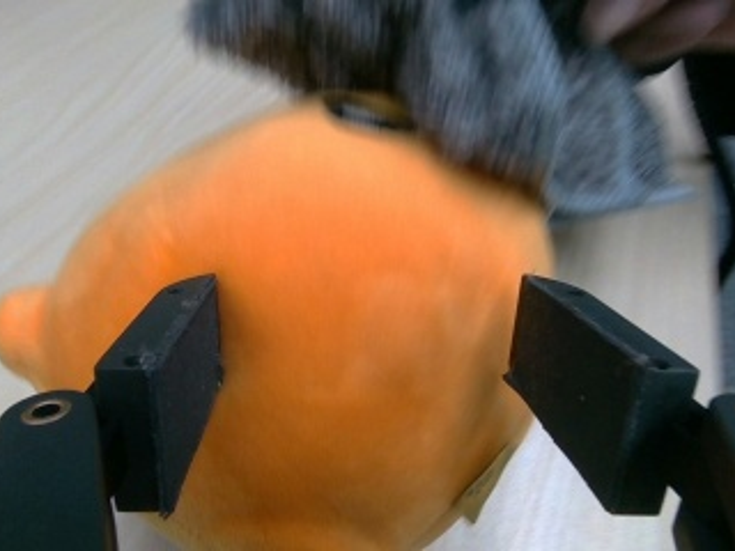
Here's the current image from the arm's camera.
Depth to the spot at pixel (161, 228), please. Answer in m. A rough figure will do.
0.09 meters
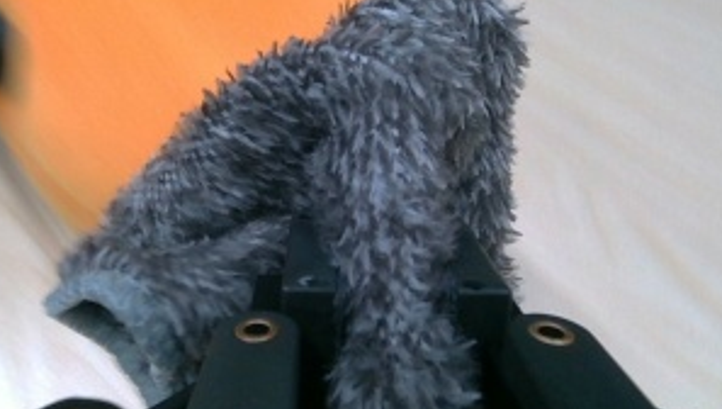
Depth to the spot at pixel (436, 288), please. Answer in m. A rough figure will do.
0.08 meters
